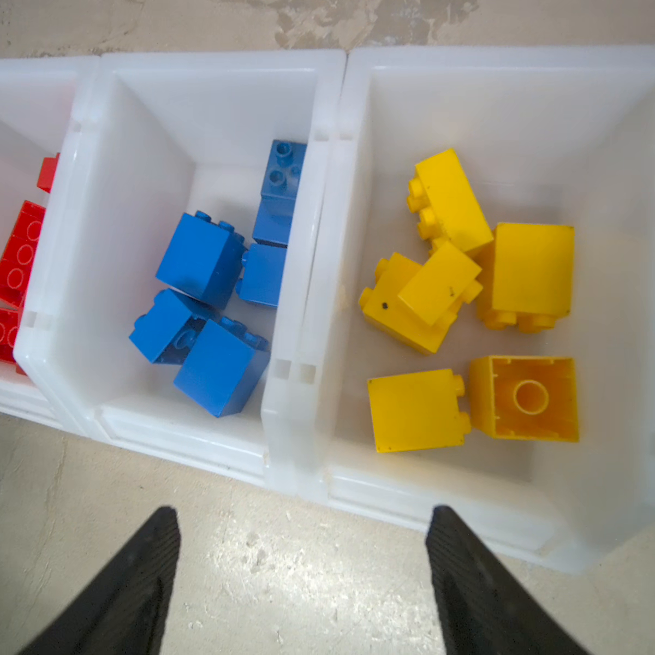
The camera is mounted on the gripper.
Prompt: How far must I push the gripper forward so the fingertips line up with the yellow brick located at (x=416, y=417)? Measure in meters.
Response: 0.07 m.

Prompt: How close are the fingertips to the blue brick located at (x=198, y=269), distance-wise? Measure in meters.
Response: 0.14 m.

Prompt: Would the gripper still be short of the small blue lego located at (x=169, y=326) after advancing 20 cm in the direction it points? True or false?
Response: False.

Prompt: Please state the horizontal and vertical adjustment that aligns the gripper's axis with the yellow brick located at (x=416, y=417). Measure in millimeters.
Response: Right by 53 mm; down by 24 mm.

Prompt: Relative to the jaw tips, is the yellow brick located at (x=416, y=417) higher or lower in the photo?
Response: Higher.

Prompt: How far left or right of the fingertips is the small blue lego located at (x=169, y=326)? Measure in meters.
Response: Left by 0.06 m.

